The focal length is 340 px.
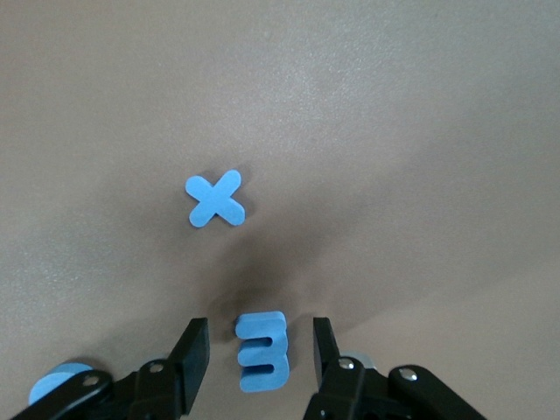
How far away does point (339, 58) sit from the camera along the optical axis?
0.486 ft

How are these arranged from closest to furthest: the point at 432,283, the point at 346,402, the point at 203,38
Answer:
the point at 346,402 → the point at 203,38 → the point at 432,283

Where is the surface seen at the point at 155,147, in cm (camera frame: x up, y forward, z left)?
(2.8, 14.9, 5.6)

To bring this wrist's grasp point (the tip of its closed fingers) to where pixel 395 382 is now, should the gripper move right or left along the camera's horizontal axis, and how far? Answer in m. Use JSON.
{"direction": "right", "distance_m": 0.045}

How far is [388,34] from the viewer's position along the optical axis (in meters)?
0.148

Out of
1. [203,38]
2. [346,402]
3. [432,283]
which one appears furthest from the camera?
[432,283]

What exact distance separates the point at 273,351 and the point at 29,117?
0.493 ft

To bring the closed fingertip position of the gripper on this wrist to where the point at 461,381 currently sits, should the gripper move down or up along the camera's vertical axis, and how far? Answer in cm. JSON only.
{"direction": "down", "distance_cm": 3.0}

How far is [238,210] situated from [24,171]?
9.5cm

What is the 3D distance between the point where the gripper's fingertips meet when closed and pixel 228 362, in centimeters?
2.1

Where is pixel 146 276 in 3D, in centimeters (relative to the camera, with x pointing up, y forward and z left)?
(-3.0, 15.7, 6.3)

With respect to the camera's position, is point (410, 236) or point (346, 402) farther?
point (410, 236)

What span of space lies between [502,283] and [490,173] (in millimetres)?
57

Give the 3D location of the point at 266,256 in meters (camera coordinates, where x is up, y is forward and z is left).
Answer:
(-0.021, 0.159, 0.007)

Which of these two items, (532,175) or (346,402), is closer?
(346,402)

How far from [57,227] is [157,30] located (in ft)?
0.318

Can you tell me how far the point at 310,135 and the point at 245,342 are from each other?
10.4 cm

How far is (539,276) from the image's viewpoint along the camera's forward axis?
170mm

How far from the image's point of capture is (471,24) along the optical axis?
0.490 feet

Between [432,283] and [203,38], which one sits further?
[432,283]

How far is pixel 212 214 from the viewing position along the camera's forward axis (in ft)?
0.490

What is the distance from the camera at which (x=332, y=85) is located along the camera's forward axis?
5.89 inches

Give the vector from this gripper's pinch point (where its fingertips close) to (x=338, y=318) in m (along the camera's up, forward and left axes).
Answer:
(0.007, 0.003, -0.038)

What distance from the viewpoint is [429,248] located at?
0.538ft

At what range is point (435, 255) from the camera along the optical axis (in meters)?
0.165

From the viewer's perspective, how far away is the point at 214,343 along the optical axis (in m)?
0.164
